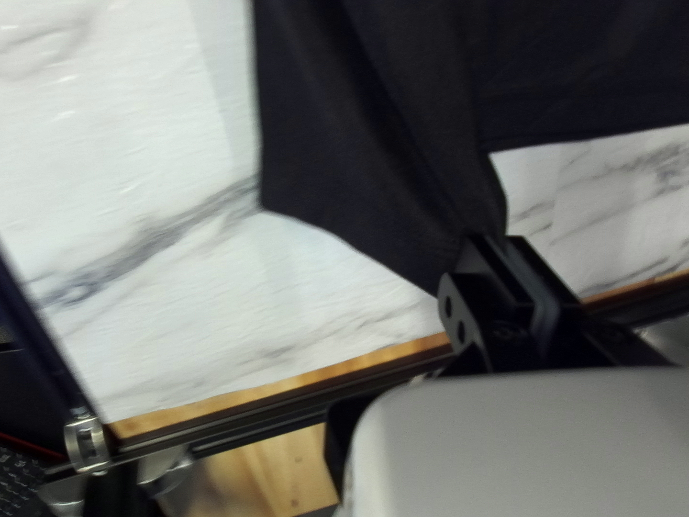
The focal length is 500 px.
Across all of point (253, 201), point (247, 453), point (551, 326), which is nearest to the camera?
point (551, 326)

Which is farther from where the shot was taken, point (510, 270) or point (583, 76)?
point (583, 76)

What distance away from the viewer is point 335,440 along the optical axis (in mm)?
97

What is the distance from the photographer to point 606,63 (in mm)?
281

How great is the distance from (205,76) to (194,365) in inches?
7.01

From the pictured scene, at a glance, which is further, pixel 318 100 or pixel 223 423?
pixel 223 423

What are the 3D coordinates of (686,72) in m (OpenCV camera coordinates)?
(0.185, -0.102, 0.299)

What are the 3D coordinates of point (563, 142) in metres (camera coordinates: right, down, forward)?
(0.123, -0.065, 0.302)

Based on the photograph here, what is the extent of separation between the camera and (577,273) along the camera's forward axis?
1.197 feet

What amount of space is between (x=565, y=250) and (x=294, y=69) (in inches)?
8.62

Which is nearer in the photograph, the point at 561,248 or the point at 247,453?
the point at 561,248

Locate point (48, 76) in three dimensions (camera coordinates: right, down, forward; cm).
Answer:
(-12.8, -7.9, 20.5)

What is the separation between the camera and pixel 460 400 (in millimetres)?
79

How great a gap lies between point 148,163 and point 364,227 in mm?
118

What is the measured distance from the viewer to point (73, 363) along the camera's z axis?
0.936ft

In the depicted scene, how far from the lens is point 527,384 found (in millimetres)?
83

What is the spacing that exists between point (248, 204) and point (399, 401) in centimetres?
20.2

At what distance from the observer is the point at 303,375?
0.354 meters

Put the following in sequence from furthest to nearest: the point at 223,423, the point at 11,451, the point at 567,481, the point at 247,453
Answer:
the point at 11,451 → the point at 247,453 → the point at 223,423 → the point at 567,481

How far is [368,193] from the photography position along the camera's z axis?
0.880 feet

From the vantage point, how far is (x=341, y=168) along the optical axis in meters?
0.261

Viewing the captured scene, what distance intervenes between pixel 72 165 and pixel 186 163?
0.054 meters

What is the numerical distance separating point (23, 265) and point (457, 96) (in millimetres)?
238
